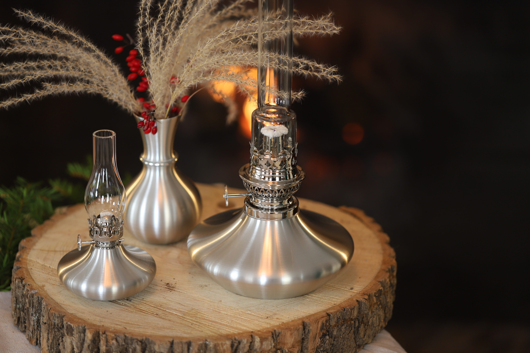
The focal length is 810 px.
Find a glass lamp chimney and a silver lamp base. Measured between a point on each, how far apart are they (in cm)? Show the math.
Glass lamp chimney: at (105, 180), depth ≈ 83.1 cm
Silver lamp base: at (270, 251), depth ≈ 83.7 cm
Gap across the image ≈ 18.4 cm
Depth gap = 83.7 - 83.1 = 0.6 cm
Straight-line distance = √(gap across the image² + depth gap²) = √(18.4² + 0.6²) = 18.4 cm
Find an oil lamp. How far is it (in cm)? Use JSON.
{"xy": [105, 233], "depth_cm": 83.3}
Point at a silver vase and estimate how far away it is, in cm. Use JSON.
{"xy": [161, 192], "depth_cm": 92.7}
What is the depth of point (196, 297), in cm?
85.2
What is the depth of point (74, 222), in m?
1.011
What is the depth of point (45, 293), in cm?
84.2
